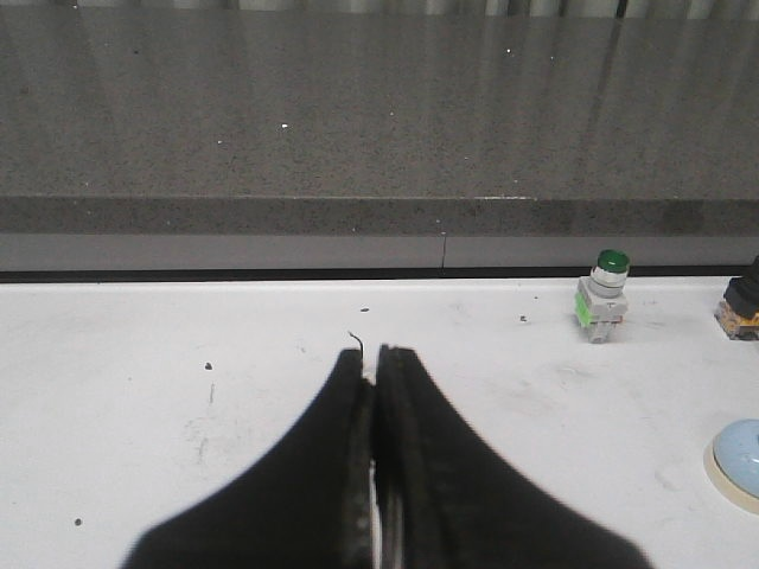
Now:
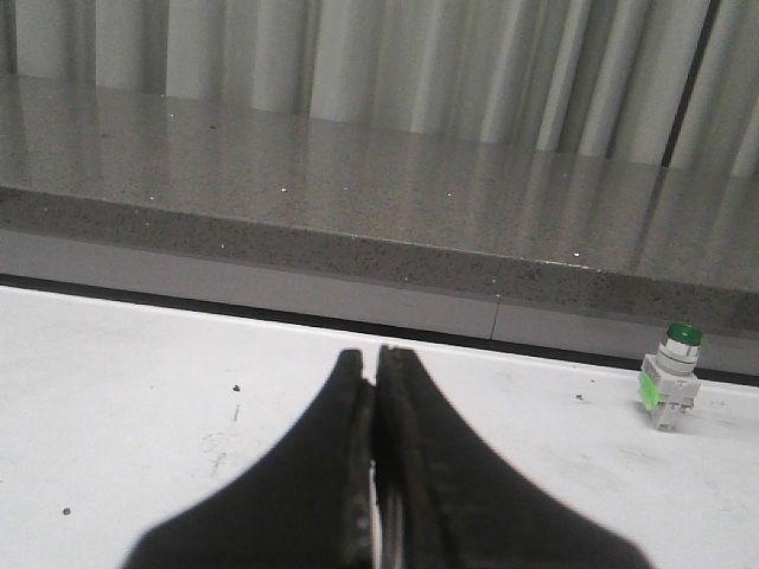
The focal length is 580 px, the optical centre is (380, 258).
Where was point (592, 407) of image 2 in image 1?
[534, 327]
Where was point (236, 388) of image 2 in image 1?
[208, 366]
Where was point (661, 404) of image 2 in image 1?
[593, 323]
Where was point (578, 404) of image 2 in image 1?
[521, 327]
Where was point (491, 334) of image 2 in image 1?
[442, 263]
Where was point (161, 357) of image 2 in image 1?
[133, 343]
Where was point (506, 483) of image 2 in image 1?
on the gripper
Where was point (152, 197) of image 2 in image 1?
[87, 182]
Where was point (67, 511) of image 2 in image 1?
[77, 522]
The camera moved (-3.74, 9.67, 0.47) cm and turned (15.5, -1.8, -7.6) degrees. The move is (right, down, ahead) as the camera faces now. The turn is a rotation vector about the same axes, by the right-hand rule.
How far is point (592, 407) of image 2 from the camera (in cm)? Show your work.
In image 1: (534, 327)
Lens distortion: small
With the camera's turn undone = (534, 327) rotated by (-15.5, 1.8, 7.6) degrees = (544, 520)
Shift in y = 520 − 407 = 113 px
Pixels from centre = 520 − 258 = 262 px
Depth = (focal length × move down − pixels from centre × move ahead) / shift = (580 × 9.67 − 262 × 0.47) / 113 = (5608.6 − 123.14) / 113 = 5485.46 / 113 = 48.5 cm
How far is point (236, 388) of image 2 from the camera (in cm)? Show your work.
In image 1: (208, 366)
Lens distortion: small
With the camera's turn undone = (208, 366) rotated by (-15.5, 1.8, 7.6) degrees = (189, 513)
Shift in y = 513 − 388 = 125 px
Pixels from centre = 513 − 258 = 255 px
Depth = (focal length × move down − pixels from centre × move ahead) / shift = (580 × 9.67 − 255 × 0.47) / 125 = (5608.6 − 119.85) / 125 = 5488.75 / 125 = 43.9 cm
